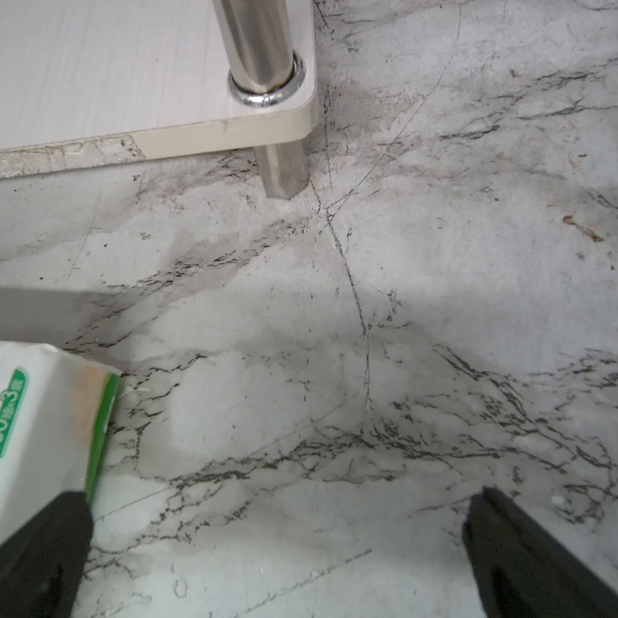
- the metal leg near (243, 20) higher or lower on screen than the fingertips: higher
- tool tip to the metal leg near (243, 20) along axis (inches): 3.7
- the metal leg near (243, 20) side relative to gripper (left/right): left
